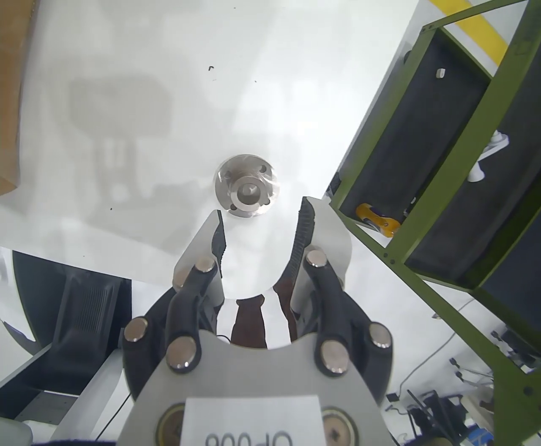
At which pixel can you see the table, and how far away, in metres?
[168, 63], 0.137 metres

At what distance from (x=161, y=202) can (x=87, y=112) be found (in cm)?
8.5

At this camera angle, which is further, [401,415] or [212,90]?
[401,415]

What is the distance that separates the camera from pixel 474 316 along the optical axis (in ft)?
4.797

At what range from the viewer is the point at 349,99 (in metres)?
0.160

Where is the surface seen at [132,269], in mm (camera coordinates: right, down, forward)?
(-132, 54, 207)

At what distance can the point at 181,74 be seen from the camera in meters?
0.140

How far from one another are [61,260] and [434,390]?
331.9 cm

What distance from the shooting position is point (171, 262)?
0.684 ft

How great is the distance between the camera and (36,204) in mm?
169

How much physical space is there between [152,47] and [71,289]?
0.754 m

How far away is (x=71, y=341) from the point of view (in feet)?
1.843

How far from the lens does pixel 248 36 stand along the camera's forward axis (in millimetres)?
135

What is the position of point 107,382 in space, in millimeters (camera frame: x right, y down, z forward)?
(-439, 476, 549)

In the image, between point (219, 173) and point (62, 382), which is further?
point (62, 382)

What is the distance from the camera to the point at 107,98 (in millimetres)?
141

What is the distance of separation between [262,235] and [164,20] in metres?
0.183

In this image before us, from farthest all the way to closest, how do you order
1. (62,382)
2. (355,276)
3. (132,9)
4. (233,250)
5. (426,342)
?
(426,342)
(355,276)
(62,382)
(233,250)
(132,9)
